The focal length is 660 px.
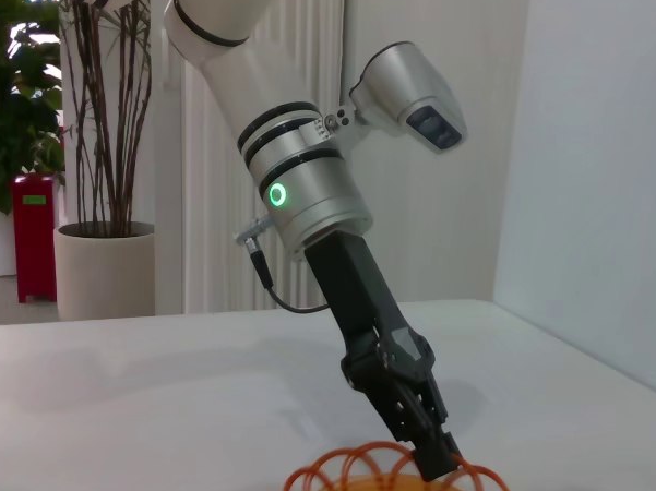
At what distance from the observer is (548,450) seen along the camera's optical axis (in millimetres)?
460

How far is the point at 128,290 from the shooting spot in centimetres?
226.1

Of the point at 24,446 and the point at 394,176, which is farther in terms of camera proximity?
the point at 394,176

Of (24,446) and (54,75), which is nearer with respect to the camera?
(24,446)

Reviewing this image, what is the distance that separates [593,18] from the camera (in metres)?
0.659

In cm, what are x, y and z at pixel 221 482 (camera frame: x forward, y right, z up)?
(40.5, -6.5, -14.4)

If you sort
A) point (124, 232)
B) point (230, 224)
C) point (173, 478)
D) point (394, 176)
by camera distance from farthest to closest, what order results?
point (124, 232)
point (230, 224)
point (394, 176)
point (173, 478)

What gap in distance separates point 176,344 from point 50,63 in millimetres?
3368

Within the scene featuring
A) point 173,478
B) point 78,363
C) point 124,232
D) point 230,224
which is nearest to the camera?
point 173,478

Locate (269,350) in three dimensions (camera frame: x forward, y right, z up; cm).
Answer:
(62.5, -5.6, -10.0)

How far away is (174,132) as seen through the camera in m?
1.880

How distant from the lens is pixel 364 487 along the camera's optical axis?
0.350 metres

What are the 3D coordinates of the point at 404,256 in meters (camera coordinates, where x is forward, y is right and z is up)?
(1.529, 0.178, -0.027)

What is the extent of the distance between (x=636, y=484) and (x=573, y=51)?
1.470 feet

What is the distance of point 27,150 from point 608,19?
3.459 meters

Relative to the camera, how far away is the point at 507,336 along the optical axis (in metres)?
0.693

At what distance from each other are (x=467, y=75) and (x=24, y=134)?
9.683 feet

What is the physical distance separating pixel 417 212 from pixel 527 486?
1.062 metres

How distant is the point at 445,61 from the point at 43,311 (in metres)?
2.593

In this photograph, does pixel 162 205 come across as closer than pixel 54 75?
Yes

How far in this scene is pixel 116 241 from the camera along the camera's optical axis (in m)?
2.208

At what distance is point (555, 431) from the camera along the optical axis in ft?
1.602

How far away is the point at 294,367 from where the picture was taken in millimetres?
588
